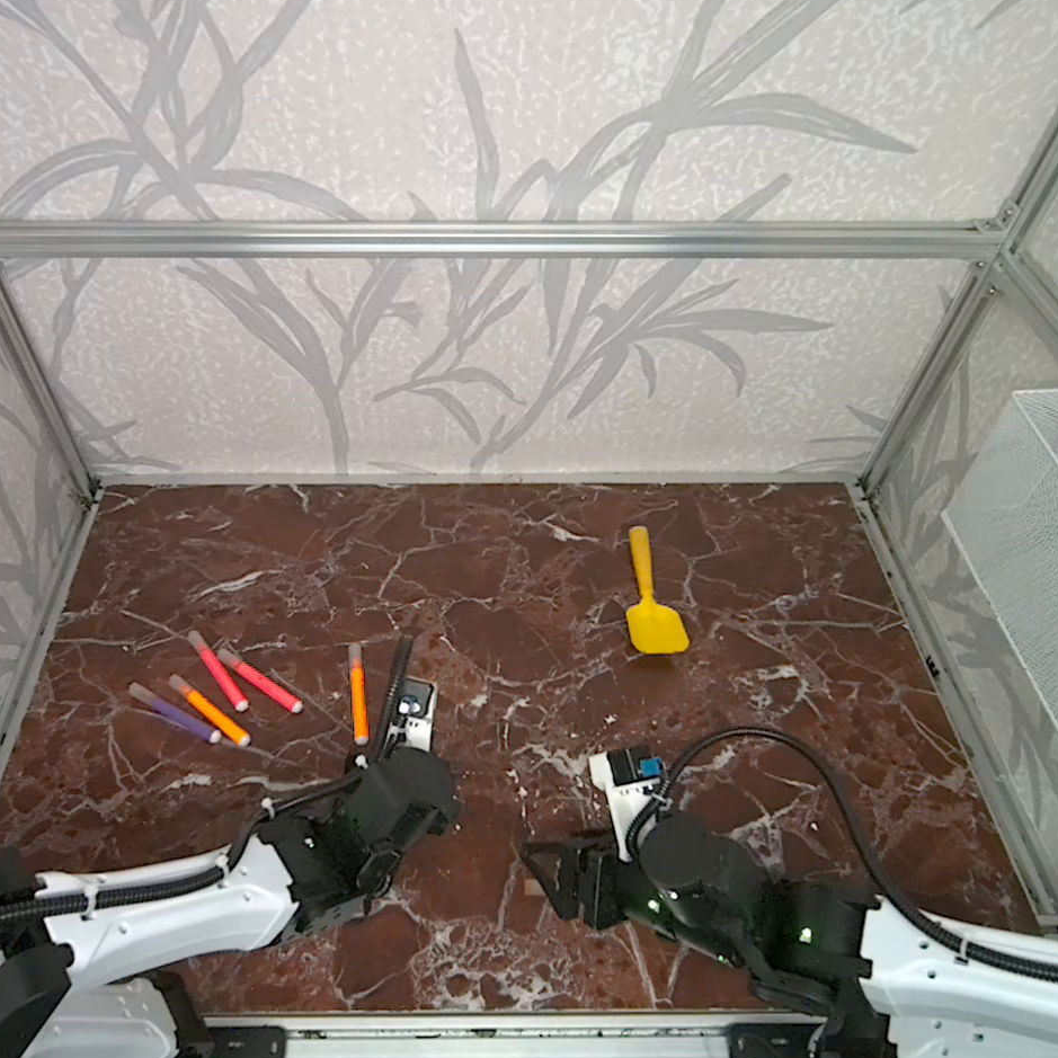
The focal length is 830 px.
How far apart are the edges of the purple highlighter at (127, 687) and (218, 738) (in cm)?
13.7
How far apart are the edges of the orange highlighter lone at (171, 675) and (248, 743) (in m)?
0.13
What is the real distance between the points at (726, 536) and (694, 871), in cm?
67.7
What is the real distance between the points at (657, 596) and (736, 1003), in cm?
48.4
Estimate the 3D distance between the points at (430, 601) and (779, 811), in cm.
48.5
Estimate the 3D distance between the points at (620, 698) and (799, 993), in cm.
45.5
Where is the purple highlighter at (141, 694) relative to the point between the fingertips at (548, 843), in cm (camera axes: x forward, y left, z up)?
21.4, 46.4, 10.5
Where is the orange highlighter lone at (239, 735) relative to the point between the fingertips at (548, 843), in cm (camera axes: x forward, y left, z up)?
17.7, 33.7, 6.4
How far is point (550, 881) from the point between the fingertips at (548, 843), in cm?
6.0
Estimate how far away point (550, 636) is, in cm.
106.7
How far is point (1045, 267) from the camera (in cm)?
93.9
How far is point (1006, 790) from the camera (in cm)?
98.2
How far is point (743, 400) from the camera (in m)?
1.19
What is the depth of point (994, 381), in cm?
103.1
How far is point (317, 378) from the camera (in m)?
1.15
